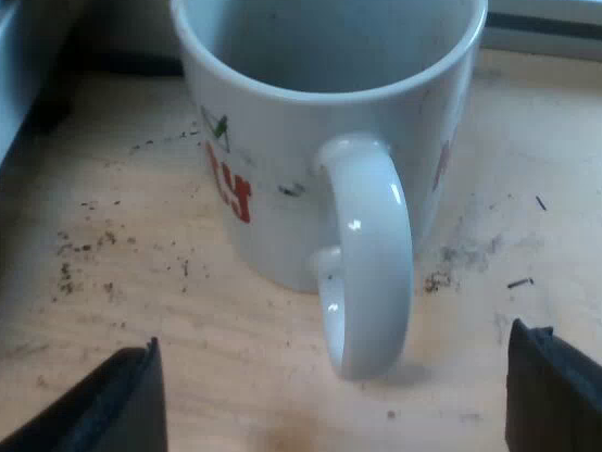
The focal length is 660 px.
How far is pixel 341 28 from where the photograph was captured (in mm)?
226

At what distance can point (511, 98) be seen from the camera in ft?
0.938

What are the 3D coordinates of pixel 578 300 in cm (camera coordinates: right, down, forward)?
(9.7, 2.6, 22.9)

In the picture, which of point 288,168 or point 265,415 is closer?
point 288,168

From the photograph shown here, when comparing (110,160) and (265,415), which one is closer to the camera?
(265,415)

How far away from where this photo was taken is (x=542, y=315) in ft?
0.743

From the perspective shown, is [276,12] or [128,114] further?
[128,114]

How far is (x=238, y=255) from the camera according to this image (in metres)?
0.242

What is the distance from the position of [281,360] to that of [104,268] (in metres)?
0.073

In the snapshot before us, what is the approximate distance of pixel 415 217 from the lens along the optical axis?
0.705 ft

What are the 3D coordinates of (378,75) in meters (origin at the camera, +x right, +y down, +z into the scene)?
(0.027, -0.053, 0.232)

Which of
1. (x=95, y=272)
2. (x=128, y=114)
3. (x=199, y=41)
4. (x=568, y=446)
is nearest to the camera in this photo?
(x=568, y=446)

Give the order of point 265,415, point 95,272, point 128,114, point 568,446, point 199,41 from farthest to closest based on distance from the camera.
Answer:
point 128,114
point 95,272
point 265,415
point 199,41
point 568,446

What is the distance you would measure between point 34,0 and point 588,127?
8.82 inches

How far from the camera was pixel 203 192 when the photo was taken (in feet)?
0.853

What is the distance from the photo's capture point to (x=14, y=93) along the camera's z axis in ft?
0.810

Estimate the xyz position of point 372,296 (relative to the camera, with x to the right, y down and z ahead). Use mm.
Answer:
(17, 17, 158)

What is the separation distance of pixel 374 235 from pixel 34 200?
0.519ft

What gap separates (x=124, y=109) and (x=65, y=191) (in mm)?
47

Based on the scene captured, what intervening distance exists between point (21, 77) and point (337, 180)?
147mm

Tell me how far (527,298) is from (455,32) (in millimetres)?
97

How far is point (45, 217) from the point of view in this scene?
0.254m

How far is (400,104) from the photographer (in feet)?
0.538
